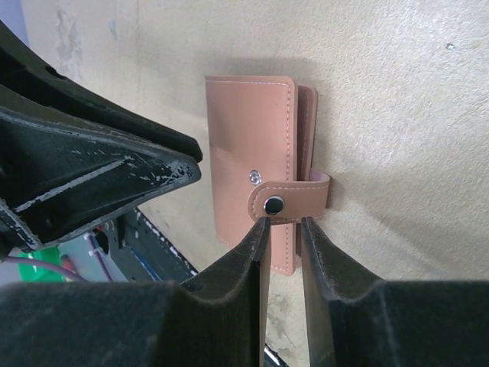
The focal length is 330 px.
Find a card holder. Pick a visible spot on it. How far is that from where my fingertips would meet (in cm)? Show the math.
Where the fingertips would meet: pixel (285, 223), depth ≈ 15.0 cm
Card holder: pixel (267, 183), depth ≈ 15.4 cm
Ahead = object depth − fingertip depth = 15.4 − 15.0 = 0.4 cm
Right of the fingertips ≈ -0.8 cm
Down from the fingertips ≈ -1.8 cm
Distance = √(ahead² + right² + down²) = √(0.4² + (-0.8)² + (-1.8)²) = 2.0 cm
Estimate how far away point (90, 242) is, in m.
0.514
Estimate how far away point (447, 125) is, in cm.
12.3
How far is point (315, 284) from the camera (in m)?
0.087
